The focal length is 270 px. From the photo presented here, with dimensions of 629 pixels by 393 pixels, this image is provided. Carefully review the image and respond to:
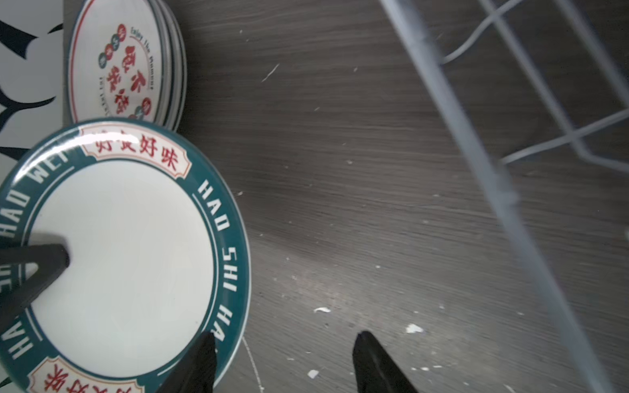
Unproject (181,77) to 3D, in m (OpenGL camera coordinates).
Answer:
(-0.145, 0.119, -0.276)

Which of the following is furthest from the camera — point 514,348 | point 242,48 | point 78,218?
point 242,48

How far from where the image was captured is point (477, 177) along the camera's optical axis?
194 mm

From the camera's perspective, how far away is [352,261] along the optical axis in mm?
236

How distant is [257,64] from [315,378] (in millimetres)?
290

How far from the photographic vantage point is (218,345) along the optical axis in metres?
0.16

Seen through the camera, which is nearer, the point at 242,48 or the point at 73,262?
the point at 73,262

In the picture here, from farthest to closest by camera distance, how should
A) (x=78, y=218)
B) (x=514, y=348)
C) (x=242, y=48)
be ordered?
(x=242, y=48) > (x=514, y=348) > (x=78, y=218)

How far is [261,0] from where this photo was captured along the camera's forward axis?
25.5cm

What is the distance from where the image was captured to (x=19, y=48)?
0.41 meters

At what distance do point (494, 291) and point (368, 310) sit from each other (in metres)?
0.09

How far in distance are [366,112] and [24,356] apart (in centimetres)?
29.0

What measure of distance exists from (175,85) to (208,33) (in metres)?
0.07

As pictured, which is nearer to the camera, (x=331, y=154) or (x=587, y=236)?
(x=587, y=236)

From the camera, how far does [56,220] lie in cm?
16.7

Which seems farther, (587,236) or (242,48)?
(242,48)

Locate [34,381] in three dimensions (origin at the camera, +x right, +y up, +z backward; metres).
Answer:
(-0.183, -0.113, -0.161)

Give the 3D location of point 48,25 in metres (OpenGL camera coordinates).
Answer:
(-0.485, 0.291, -0.439)

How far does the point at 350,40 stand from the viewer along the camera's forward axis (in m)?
0.22

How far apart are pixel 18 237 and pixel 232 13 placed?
0.845ft

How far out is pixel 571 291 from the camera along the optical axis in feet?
0.59

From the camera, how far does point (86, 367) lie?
17.1cm

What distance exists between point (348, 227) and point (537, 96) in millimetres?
147
